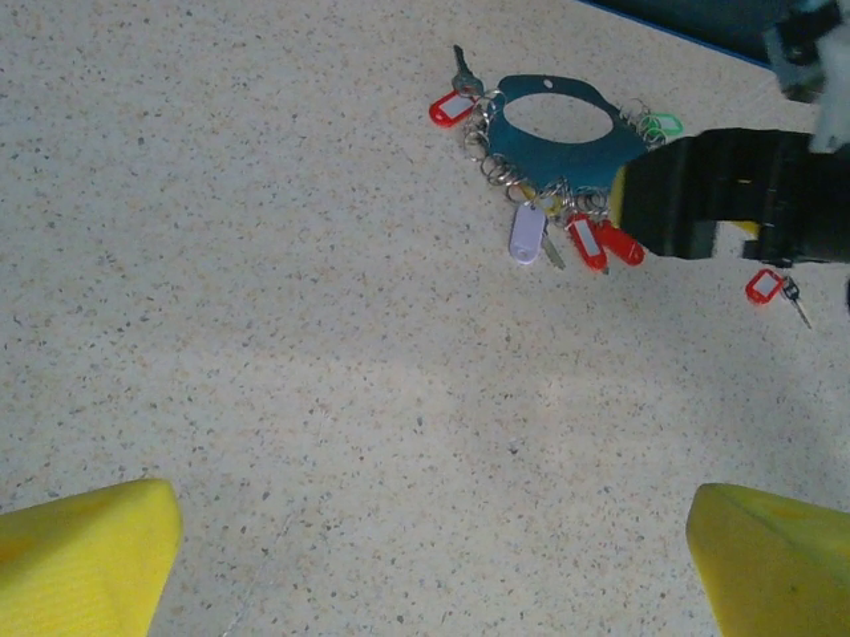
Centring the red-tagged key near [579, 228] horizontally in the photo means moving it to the left.
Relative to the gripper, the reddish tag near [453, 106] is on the right.
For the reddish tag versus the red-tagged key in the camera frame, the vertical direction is up.
